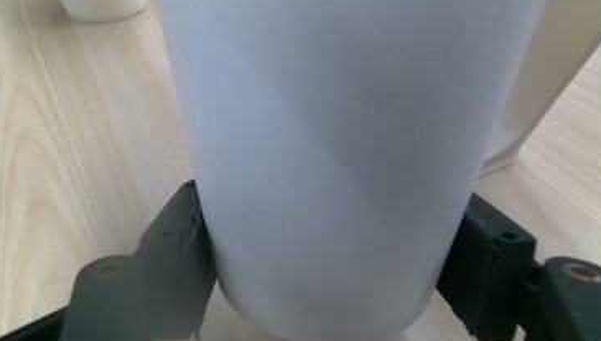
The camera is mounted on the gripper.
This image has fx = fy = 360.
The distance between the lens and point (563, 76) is 13.5 cm.
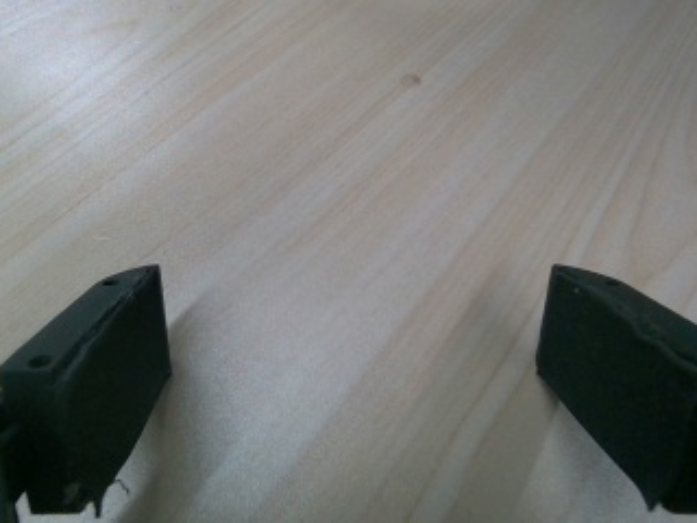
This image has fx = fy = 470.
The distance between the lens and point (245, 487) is 9.0 cm.
